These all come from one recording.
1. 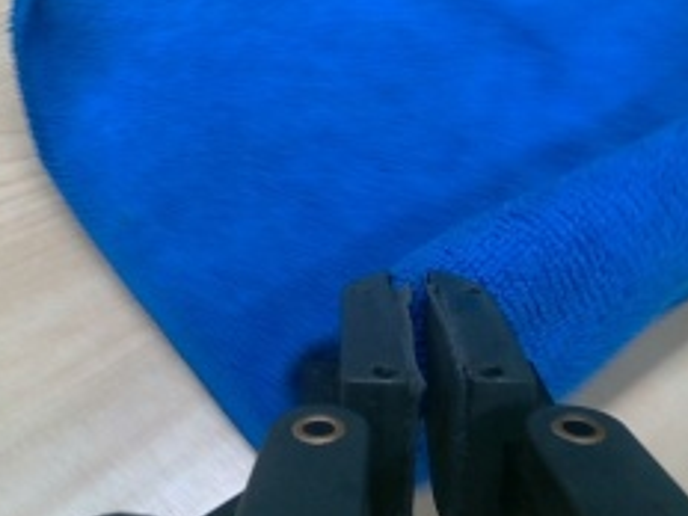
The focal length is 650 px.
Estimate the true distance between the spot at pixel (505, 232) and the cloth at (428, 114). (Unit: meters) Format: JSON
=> {"result_m": 0.083}
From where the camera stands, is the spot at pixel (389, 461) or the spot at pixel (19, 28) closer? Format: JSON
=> {"result": "spot at pixel (389, 461)"}
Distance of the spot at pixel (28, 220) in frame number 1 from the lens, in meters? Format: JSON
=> {"result_m": 0.172}
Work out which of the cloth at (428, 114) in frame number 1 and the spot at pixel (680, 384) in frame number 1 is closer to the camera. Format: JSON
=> {"result": "spot at pixel (680, 384) in frame number 1"}
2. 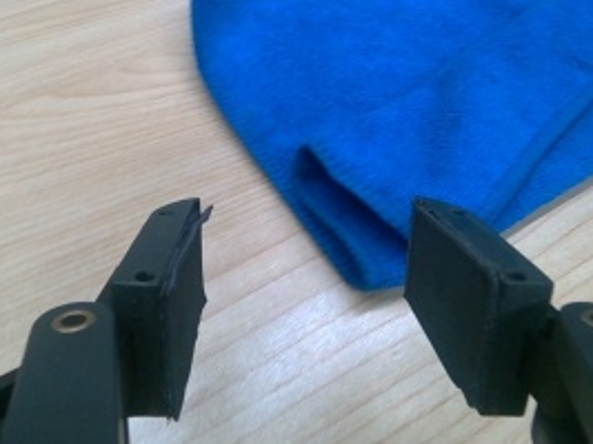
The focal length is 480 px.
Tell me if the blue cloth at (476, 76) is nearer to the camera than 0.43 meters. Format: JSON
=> {"result": true}
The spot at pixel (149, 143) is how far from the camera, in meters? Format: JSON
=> {"result_m": 0.176}
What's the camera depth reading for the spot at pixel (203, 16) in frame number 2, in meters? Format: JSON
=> {"result_m": 0.204}
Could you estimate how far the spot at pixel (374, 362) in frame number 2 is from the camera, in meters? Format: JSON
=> {"result_m": 0.144}
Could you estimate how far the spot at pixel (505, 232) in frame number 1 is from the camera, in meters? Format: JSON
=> {"result_m": 0.121}
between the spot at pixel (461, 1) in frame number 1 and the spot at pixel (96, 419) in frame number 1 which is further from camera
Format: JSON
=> {"result": "spot at pixel (461, 1) in frame number 1"}
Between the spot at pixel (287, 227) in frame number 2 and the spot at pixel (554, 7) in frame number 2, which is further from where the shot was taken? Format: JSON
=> {"result": "spot at pixel (554, 7) in frame number 2"}
